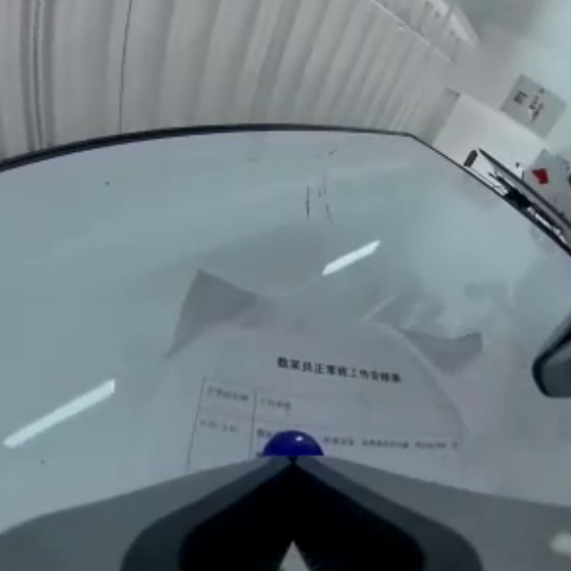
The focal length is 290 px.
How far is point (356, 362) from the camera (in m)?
0.170
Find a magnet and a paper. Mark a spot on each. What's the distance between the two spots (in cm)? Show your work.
Magnet: pixel (288, 446), depth ≈ 12.4 cm
Paper: pixel (333, 388), depth ≈ 15.5 cm
Difference in the image plane ≈ 3.1 cm
Depth difference = 15.5 - 12.4 = 3.1 cm
Straight-line distance = sqrt(difference in the image plane^2 + depth difference^2) = sqrt(3.1^2 + 3.1^2) = 4.4 cm
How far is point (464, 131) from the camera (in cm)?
290.0
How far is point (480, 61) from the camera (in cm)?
238.1
